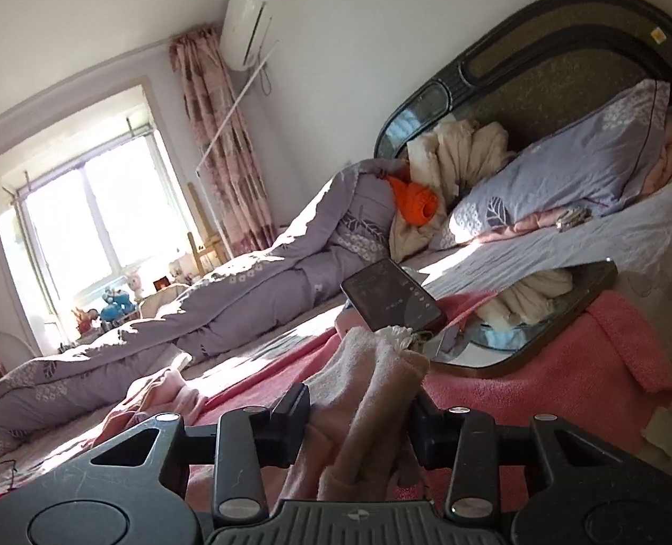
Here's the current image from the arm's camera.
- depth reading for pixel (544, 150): 82 centimetres
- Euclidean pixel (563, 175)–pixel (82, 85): 322 centimetres
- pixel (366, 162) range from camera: 133 centimetres
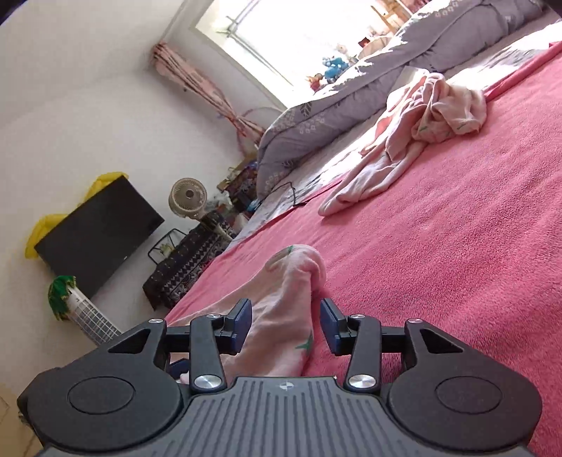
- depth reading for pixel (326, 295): 20 centimetres
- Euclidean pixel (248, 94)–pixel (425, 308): 287 centimetres
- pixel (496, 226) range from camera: 12 centimetres
